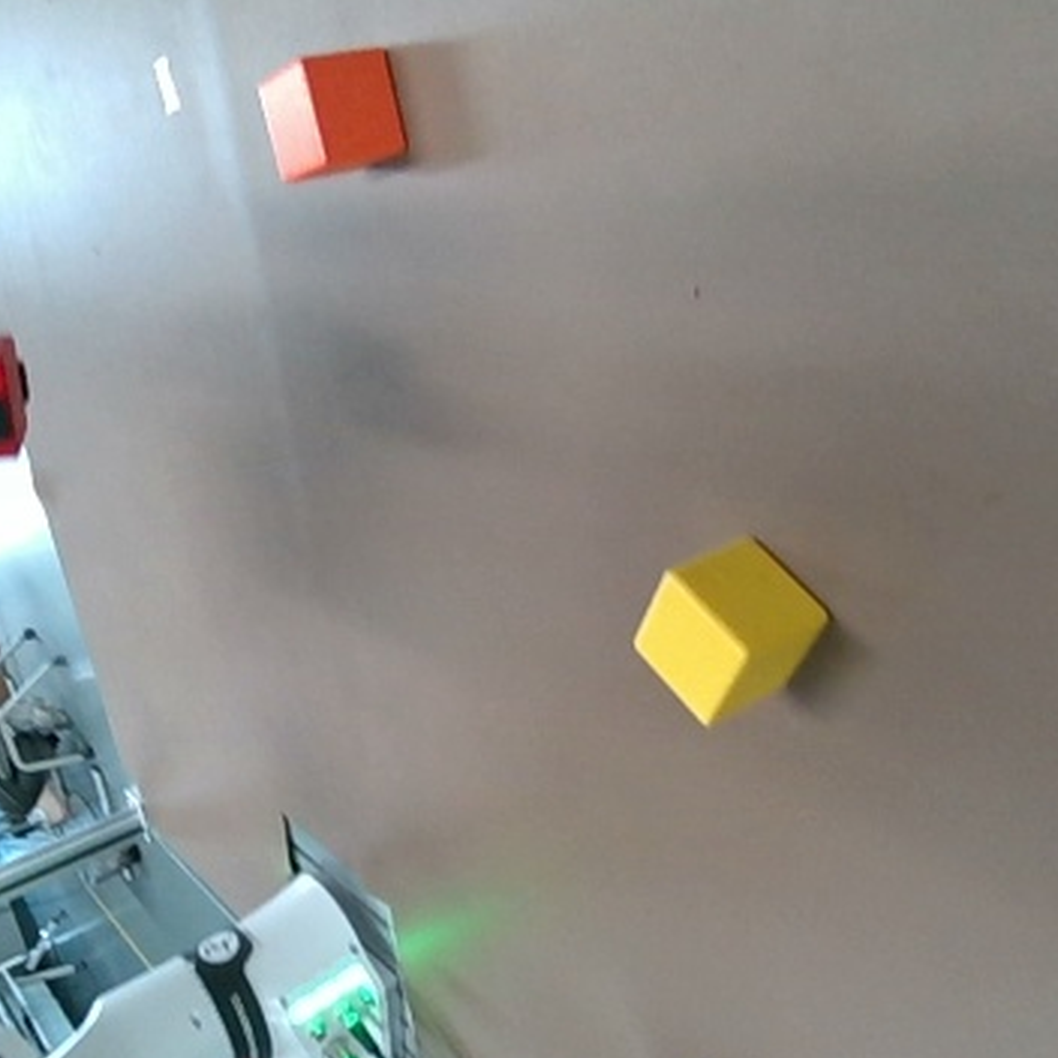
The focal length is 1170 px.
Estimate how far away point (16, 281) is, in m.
1.202
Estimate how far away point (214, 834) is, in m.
1.328
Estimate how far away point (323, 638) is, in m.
0.876
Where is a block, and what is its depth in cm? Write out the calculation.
Location: (728, 626)
Edge pixels: (668, 686), (785, 569)
Size in the image = sqrt((785 - 668)^2 + (686 - 569)^2) = 165 px
True size ≈ 6.5 cm
Depth = focal length * true size / size in the image = 1170 * 6.5 / 165 = 46.1 cm
